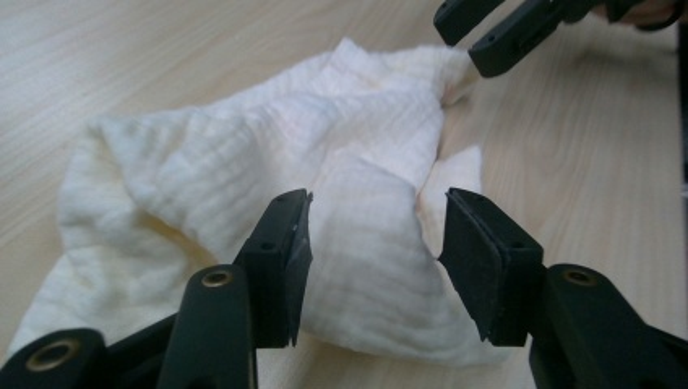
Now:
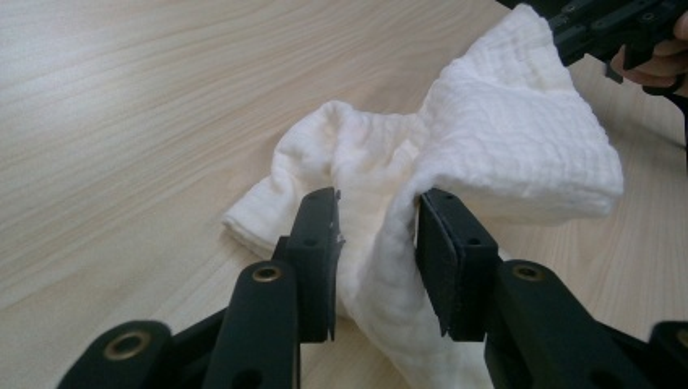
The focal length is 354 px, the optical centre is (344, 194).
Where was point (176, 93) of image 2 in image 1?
[6, 125]
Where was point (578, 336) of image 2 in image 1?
on the gripper
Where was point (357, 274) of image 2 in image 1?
hidden
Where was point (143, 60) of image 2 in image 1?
out of view
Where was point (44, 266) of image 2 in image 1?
out of view
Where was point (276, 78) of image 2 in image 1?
[138, 77]
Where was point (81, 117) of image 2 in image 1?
out of view
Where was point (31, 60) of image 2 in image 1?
out of view
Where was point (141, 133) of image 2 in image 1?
out of view
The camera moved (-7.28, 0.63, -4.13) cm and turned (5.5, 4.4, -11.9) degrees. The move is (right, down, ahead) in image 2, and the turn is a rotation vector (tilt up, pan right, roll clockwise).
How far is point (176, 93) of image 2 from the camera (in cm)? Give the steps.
Same point in image 1: (6, 125)
Lens distortion: small
Corrected for the turn = (6, 125) rotated by (-5.5, -4.4, 11.9) degrees = (-21, 81)
Disparity in x = -21 − 176 = -197 px
Pixels from centre = -21 − 344 = -365 px
Depth = (focal length × move right − pixels from centre × move ahead) / disparity = (354 × (-7.28) − (-365) × (-4.13)) / (-197) = (-2577.12 − 1507.45) / (-197) = -4084.57 / (-197) = 20.7 cm
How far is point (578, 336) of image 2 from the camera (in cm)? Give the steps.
Same point in image 1: it moves with the camera, so can't triangulate
Estimated depth ≈ 5.4 cm
